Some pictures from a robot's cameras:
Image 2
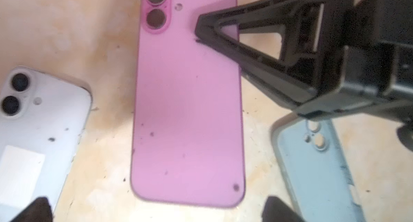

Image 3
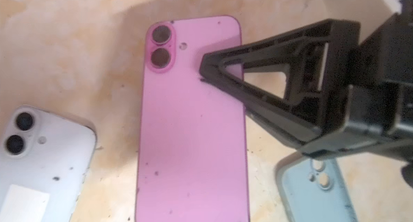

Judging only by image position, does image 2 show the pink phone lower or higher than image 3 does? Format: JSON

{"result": "higher"}

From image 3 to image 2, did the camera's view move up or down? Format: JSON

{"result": "down"}

